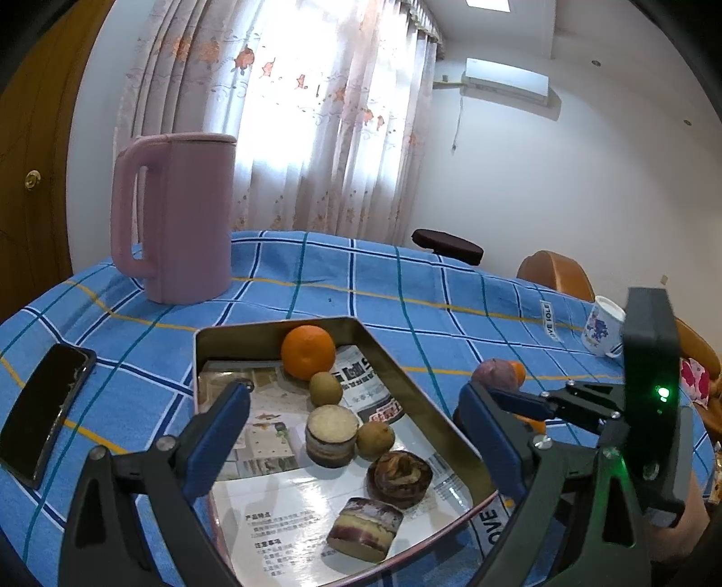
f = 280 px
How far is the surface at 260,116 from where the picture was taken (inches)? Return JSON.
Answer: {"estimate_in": 34.9}
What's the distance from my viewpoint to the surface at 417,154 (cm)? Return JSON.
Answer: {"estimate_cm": 213.2}
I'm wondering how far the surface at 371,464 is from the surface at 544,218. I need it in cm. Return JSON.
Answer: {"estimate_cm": 265.1}
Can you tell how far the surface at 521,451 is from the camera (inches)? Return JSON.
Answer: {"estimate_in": 2.5}
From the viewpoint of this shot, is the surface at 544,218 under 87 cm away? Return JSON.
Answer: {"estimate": false}
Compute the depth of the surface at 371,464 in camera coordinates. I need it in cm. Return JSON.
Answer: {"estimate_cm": 16.2}
